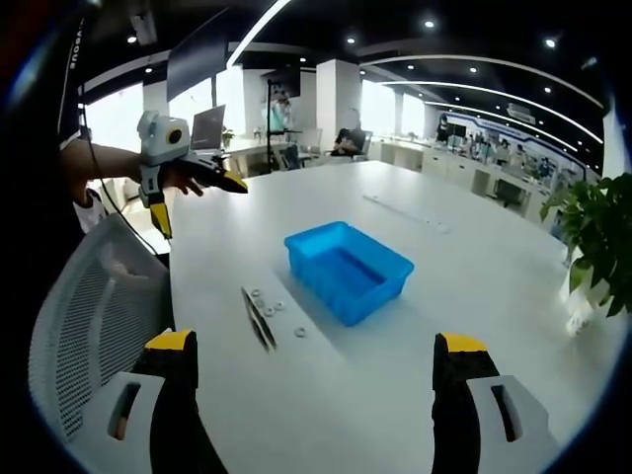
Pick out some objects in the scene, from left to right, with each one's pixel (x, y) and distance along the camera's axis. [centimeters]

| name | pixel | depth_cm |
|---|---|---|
| laptop | [207, 124] | 80.7 |
| green potted plant | [227, 134] | 266.4 |
| metal tweezers | [260, 326] | 24.4 |
| black monitor | [286, 81] | 150.3 |
| gray mesh chair | [308, 142] | 340.0 |
| blue plastic tray | [355, 275] | 32.8 |
| black monitor | [457, 130] | 350.4 |

